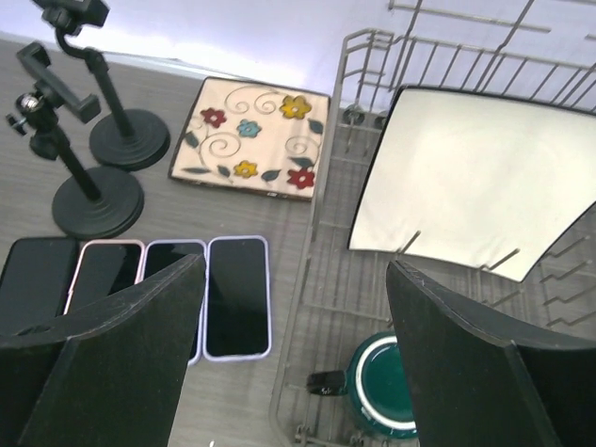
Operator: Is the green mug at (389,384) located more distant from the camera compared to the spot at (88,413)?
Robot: Yes.
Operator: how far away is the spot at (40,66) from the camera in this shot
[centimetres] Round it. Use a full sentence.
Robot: The estimated depth of the spot at (40,66) from the camera is 33 cm.
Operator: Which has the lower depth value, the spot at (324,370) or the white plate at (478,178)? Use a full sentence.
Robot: Between the white plate at (478,178) and the spot at (324,370), the nearer to the camera turns out to be the white plate at (478,178).
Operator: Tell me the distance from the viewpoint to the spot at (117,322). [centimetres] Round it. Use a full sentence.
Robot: In camera coordinates, the spot at (117,322) has a depth of 8 cm.
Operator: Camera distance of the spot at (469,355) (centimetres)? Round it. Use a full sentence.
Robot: The range from the camera to the spot at (469,355) is 8 cm.
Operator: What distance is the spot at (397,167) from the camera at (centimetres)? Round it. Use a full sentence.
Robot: From the viewpoint of this photo, the spot at (397,167) is 34 cm away.
